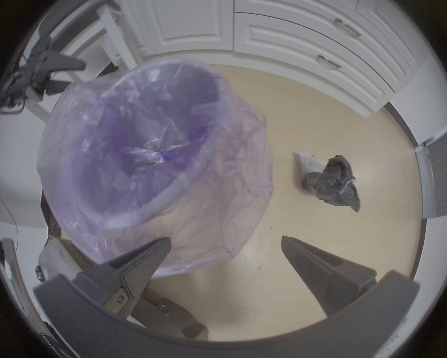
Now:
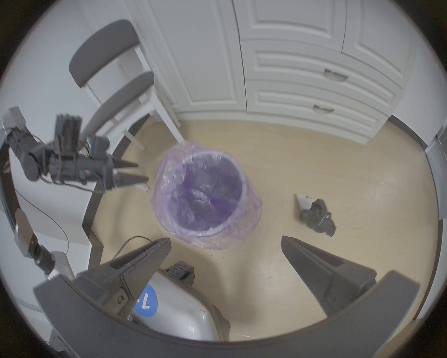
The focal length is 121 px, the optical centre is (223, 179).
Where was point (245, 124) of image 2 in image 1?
[229, 69]
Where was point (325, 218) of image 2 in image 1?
[350, 183]
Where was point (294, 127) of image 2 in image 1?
[290, 79]
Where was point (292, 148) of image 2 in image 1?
[288, 99]
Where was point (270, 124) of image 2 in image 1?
[261, 72]
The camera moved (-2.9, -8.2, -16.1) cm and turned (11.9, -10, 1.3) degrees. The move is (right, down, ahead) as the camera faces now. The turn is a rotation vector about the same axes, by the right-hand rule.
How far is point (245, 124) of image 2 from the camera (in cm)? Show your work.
Same point in image 1: (229, 69)
Lens distortion: too large to triangulate
Depth by eye ≈ 69.4 cm
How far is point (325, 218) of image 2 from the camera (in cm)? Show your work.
Same point in image 1: (350, 183)
Lens distortion: too large to triangulate
Depth by eye ≈ 27.8 cm
